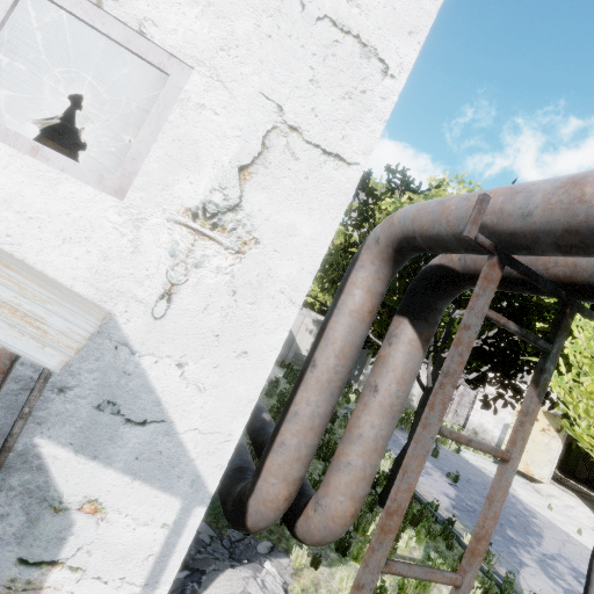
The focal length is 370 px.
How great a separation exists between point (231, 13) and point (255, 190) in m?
1.59

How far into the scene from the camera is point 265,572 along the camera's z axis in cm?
504

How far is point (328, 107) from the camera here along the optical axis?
3.60 m

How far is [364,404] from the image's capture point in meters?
4.90

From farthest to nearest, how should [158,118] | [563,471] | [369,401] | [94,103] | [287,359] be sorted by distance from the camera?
1. [563,471]
2. [287,359]
3. [94,103]
4. [369,401]
5. [158,118]

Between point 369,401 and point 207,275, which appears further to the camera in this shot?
point 369,401

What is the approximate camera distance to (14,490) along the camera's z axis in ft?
10.6

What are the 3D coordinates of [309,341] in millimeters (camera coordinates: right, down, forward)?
(834, 2744, 23668)

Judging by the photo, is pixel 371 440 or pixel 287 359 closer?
pixel 371 440

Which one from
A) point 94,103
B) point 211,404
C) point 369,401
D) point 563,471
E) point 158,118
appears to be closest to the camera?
point 158,118

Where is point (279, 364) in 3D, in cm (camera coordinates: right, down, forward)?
(-98, 388, 2205)

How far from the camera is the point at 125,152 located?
18776 mm

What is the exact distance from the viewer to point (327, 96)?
3.58 metres

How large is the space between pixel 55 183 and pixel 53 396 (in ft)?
5.63

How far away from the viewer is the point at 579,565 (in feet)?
39.2

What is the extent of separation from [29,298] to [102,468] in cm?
180

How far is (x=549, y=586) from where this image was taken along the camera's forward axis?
950cm

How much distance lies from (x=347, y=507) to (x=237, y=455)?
1.90 meters

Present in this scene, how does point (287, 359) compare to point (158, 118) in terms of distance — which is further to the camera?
point (287, 359)

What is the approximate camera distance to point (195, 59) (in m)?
3.18

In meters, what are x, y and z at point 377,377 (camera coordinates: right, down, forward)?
(1.07, 1.04, 4.90)

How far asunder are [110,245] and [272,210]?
4.68 feet

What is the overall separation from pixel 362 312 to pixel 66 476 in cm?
322
